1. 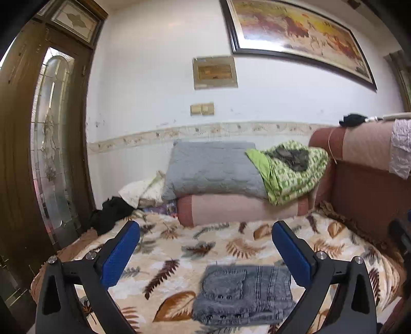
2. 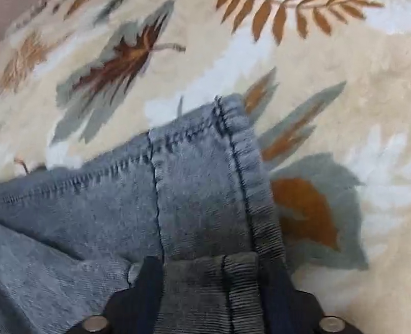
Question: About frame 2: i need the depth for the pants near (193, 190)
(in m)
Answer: 0.150

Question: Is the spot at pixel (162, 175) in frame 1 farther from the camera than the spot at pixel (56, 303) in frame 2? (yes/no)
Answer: Yes.

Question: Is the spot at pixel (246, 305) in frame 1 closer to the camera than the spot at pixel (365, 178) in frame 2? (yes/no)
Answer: No.

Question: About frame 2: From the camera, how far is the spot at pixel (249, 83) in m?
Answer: 0.198

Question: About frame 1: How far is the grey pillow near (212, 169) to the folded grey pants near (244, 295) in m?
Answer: 0.662

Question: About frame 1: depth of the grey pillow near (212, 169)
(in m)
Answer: 0.874

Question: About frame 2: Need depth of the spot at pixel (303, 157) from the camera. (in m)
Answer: 0.157

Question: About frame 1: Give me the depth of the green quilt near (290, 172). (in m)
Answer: 0.744

